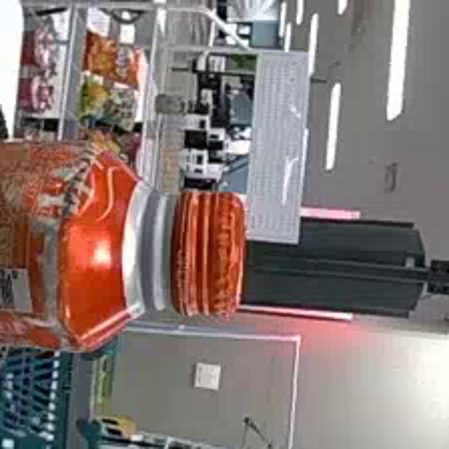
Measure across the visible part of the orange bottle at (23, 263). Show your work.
Actual size ≈ 6.2 cm
Edge pixels: (21, 344), (26, 144)
Size in the image = √((26 − 21)² + (344 − 144)²) = 200 px
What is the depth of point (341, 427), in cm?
216.8
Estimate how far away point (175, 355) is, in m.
2.292
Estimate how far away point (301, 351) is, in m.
2.209
